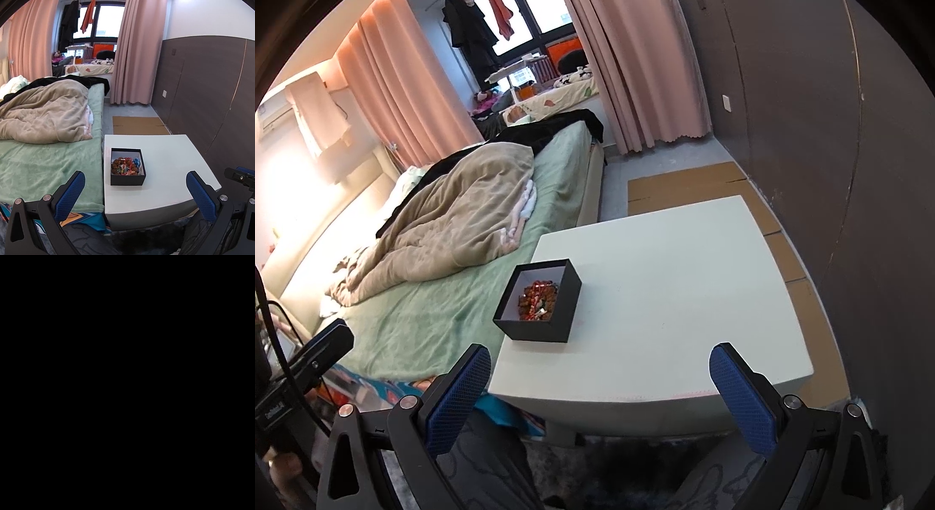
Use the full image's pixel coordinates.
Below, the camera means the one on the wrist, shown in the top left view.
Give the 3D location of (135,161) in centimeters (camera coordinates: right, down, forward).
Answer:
(2.7, 12.0, 40.9)

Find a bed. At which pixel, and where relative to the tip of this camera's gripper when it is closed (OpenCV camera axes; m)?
(36, 157), offset (-0.388, 0.068, 0.256)

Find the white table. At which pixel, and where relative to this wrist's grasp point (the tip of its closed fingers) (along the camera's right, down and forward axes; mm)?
(173, 166), offset (172, 110, 304)

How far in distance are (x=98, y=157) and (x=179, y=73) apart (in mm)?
1267

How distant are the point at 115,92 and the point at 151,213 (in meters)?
1.706

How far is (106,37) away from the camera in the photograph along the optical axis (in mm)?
2107

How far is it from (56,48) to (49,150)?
8.890ft

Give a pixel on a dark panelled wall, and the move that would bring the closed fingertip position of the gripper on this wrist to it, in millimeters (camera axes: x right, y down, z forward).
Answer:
(222,88), offset (673, -346, 518)

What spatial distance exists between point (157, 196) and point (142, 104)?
1898 millimetres

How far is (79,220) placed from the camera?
0.252m

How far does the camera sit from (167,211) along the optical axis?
13.19 inches

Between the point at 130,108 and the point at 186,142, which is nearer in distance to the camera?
the point at 186,142

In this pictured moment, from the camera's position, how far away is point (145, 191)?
0.338m

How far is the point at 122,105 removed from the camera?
199.6cm

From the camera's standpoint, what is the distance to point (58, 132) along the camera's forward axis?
0.443 m

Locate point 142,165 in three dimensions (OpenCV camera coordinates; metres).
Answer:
(0.046, 0.122, 0.366)

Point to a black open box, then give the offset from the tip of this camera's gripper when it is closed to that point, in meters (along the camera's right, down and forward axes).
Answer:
(127, 166), offset (-0.009, 0.086, 0.257)

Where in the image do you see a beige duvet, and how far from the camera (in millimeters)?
[36,115], 554 millimeters

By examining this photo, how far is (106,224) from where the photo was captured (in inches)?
13.47

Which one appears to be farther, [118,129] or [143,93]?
[143,93]

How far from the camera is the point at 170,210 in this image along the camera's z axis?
329mm
